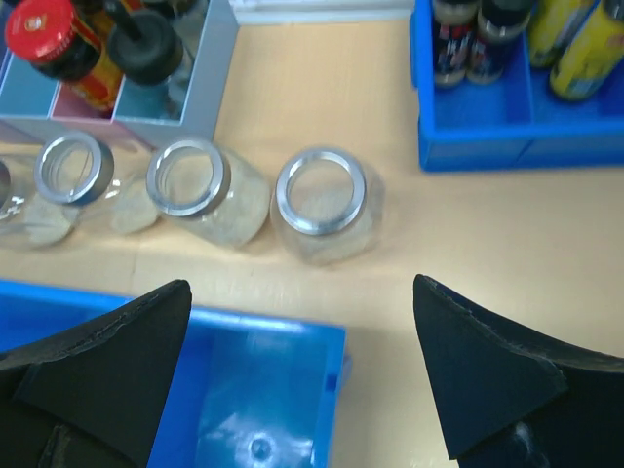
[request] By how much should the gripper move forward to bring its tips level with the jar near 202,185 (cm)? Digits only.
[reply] 15.0
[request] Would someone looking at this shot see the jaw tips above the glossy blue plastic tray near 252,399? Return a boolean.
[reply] true
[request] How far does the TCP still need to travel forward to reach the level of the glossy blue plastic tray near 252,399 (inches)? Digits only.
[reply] 1.3
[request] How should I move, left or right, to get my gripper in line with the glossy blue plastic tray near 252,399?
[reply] left
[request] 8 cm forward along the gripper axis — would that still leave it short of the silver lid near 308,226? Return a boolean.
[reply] true
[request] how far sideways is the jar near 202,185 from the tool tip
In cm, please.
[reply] left by 8.4
